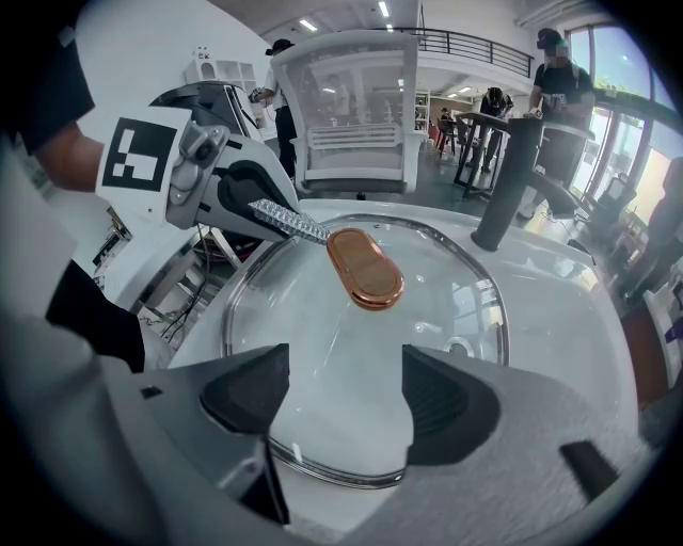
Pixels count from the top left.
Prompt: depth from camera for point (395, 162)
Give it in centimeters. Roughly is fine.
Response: 52 centimeters

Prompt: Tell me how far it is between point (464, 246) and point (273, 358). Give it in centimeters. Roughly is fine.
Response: 27 centimeters

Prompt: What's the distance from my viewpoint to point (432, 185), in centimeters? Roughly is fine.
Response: 156 centimeters

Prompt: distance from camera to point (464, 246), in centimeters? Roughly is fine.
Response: 21 centimeters

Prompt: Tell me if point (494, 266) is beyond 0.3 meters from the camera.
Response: nope

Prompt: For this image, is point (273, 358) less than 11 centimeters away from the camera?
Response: yep

